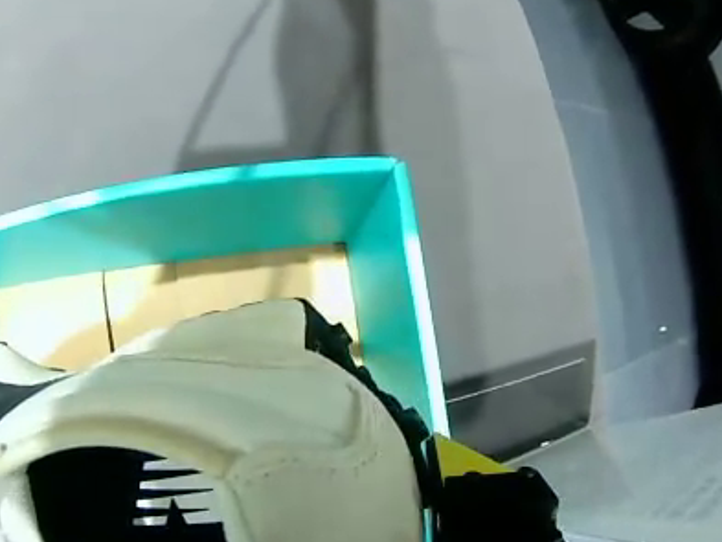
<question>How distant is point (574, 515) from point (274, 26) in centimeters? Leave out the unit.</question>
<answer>47.9</answer>
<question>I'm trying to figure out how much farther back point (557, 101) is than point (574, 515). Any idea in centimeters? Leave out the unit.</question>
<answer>123.3</answer>
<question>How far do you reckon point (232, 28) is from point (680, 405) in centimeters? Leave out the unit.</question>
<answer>229.8</answer>
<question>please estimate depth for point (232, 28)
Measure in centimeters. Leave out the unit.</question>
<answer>33.3</answer>
